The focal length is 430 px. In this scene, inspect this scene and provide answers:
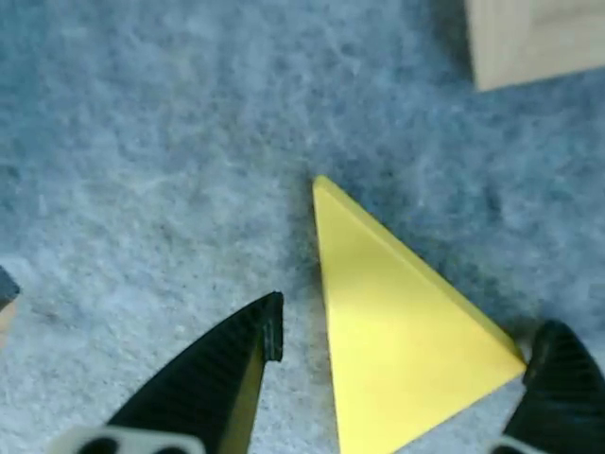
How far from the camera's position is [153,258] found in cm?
12.8

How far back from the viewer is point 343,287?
10.7 cm

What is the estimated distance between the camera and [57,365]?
156 millimetres

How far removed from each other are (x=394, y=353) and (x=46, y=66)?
11.7 centimetres

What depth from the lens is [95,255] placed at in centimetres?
13.2

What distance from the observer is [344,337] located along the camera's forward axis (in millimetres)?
113

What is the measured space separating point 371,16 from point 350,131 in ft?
0.080

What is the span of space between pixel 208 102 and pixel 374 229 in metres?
0.051

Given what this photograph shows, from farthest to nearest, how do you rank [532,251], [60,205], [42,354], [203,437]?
[42,354] → [60,205] → [532,251] → [203,437]

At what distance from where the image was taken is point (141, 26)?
0.101m

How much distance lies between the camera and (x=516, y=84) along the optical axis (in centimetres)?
9.0

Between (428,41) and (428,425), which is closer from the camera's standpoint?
(428,41)

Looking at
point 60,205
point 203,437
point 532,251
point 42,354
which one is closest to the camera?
point 203,437

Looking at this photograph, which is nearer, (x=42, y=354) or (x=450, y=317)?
(x=450, y=317)

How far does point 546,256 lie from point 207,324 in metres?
0.099

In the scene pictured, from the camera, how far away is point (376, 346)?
0.112 metres

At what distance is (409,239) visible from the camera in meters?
0.107

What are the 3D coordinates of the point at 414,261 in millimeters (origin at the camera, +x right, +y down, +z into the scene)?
(24, 8, 103)

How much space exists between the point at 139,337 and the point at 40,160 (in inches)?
2.48

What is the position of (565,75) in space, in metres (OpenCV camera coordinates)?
(0.051, -0.031, 0.087)

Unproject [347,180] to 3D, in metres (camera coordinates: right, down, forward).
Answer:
(0.008, -0.012, 0.106)

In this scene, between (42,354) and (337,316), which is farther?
(42,354)

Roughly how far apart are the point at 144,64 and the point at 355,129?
0.054 m
